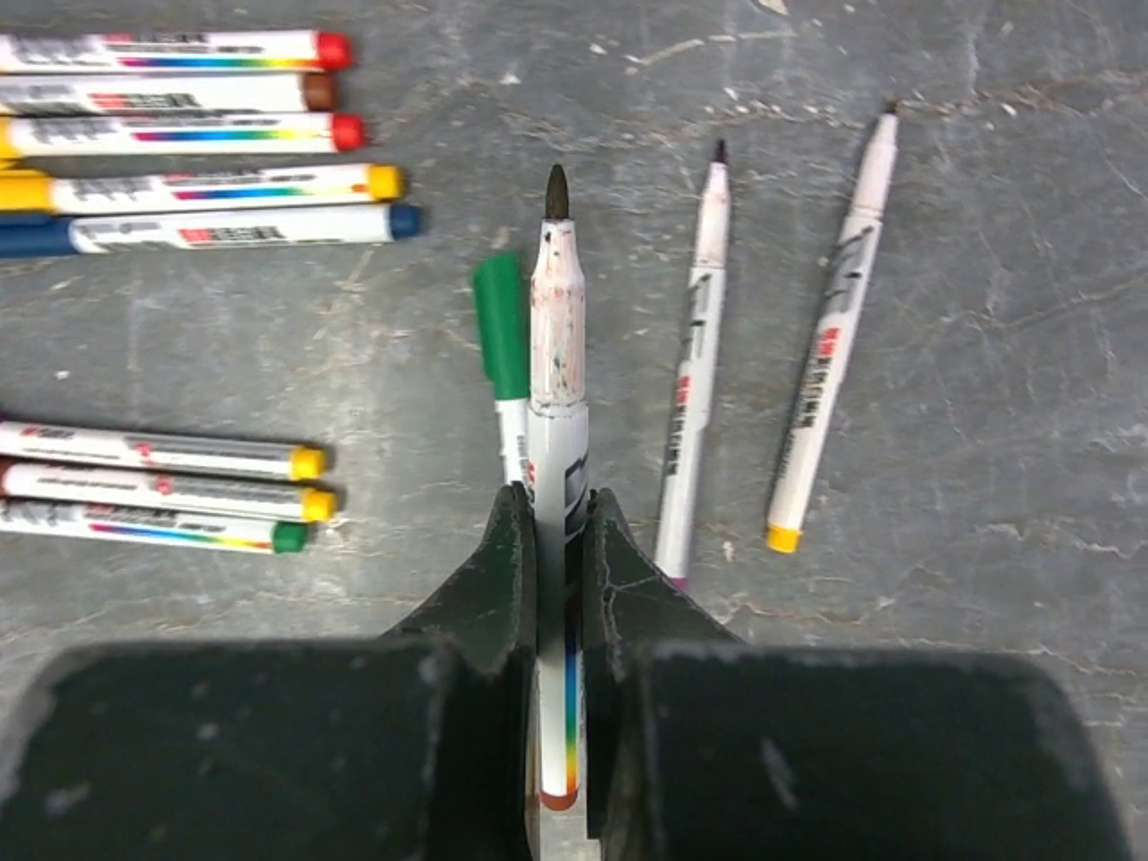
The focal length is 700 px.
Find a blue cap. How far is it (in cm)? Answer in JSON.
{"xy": [404, 216], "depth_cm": 19.9}
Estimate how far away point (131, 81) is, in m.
0.19
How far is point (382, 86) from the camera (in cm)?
20.2
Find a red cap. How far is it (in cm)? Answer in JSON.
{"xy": [332, 45], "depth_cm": 19.2}
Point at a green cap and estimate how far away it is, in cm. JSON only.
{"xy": [499, 304], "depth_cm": 20.1}
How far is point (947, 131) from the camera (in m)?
0.20
